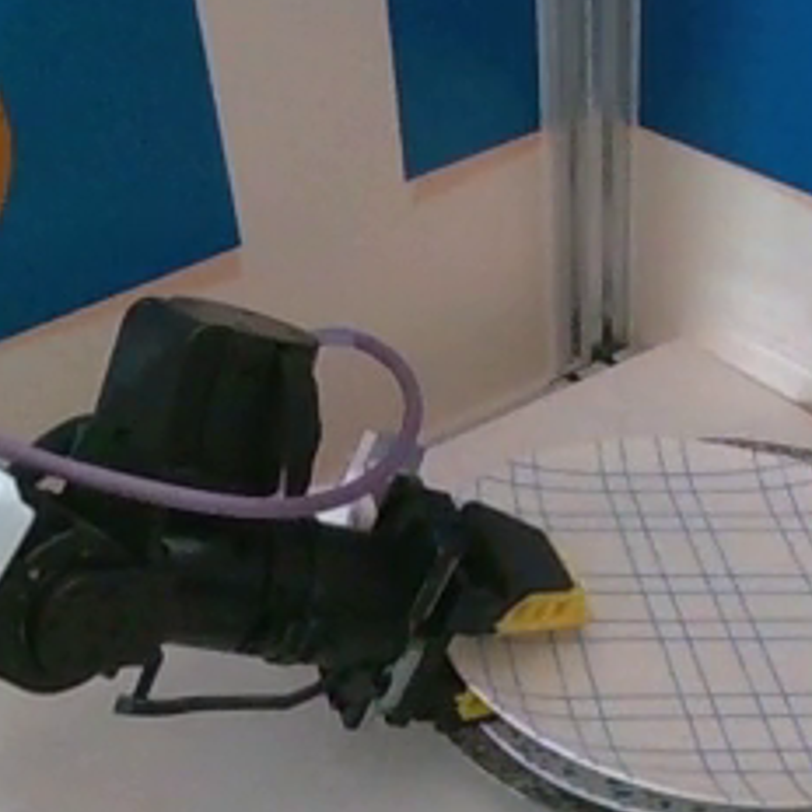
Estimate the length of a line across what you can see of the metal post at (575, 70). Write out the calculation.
Real size ~ 5.4 cm
Endpoints: (540, 70), (635, 70)
Size in the image = 635 - 540 = 95 px
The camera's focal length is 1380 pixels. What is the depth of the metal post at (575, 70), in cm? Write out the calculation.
Depth = focal length * real size / size in the image = 1380 * 5.4 / 95 = 78.4 cm
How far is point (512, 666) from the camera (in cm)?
59.5
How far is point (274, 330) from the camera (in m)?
0.457
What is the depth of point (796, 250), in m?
0.750
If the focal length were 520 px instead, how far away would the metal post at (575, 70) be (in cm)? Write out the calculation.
Depth = focal length * real size / size in the image = 520 * 5.4 / 95 = 29.6 cm
